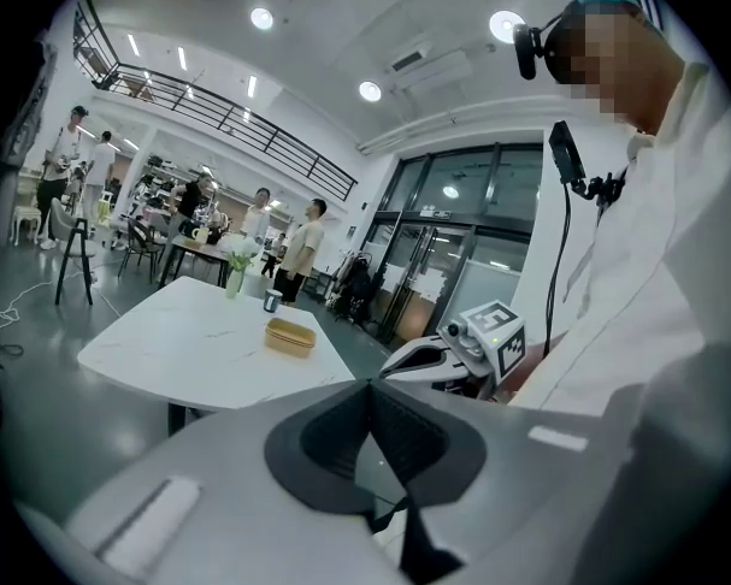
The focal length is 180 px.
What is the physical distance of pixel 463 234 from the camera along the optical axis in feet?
9.048

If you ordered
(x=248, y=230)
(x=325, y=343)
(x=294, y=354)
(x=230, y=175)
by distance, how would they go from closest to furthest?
1. (x=294, y=354)
2. (x=325, y=343)
3. (x=248, y=230)
4. (x=230, y=175)

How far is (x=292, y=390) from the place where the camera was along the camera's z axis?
393mm

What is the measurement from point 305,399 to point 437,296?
3.043 meters

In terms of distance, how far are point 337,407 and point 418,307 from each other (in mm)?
3166

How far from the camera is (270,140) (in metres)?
3.179

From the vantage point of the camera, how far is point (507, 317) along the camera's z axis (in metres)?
0.192

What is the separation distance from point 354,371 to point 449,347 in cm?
203.4

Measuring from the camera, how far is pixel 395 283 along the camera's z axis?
352.7 cm

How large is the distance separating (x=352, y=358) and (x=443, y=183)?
3.704 metres

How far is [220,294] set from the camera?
27.18 inches

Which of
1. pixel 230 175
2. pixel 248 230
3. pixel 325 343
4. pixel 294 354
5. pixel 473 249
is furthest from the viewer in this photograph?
pixel 230 175

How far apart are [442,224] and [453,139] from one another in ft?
6.357

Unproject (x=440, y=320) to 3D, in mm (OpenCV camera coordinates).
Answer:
(1189, 454, 2756)

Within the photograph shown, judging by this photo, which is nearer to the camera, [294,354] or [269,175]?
[294,354]

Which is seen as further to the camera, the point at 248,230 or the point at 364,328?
the point at 364,328

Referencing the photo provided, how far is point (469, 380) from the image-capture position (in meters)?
0.190

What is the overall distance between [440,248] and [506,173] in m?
1.822

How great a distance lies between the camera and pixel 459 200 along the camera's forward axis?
2.908 metres

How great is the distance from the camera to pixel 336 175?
4321 mm

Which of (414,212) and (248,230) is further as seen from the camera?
(414,212)

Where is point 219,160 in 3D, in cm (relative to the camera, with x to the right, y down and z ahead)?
(-333.7, -299.9, 293.5)

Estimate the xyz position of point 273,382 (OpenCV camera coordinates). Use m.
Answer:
(-0.222, 0.218, 0.390)
